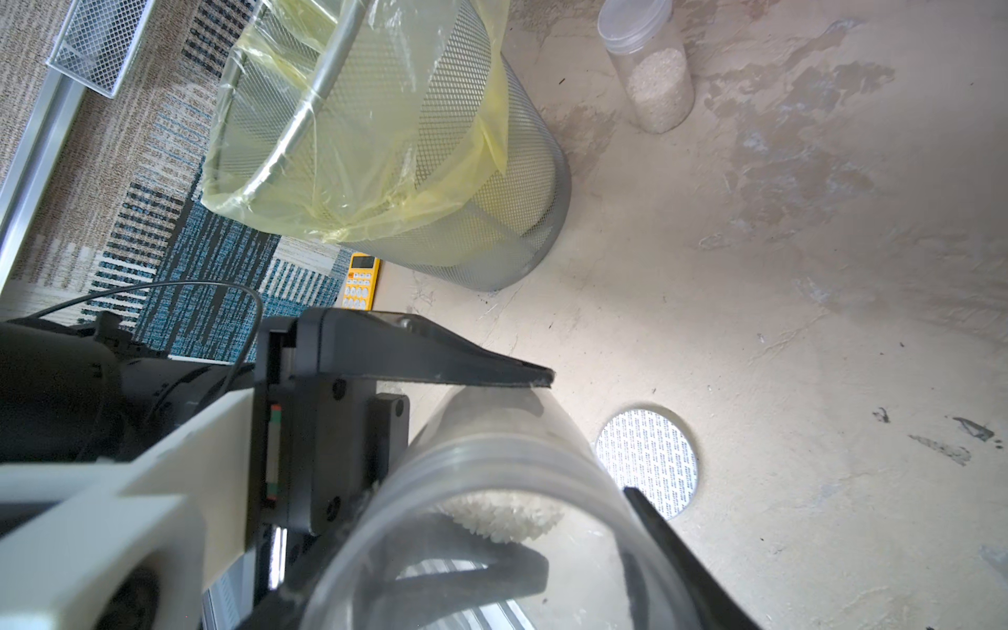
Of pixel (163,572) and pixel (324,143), pixel (163,572) is higher.
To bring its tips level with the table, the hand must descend 10.2 inches.
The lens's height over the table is 13.6 inches.
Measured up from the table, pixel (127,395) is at 12.5 inches.
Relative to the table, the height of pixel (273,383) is 11.4 inches.
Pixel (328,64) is 11.1 inches above the table.
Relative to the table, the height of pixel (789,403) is 0.0 inches.
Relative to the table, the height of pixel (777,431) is 0.0 inches.
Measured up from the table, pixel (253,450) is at 11.5 inches.
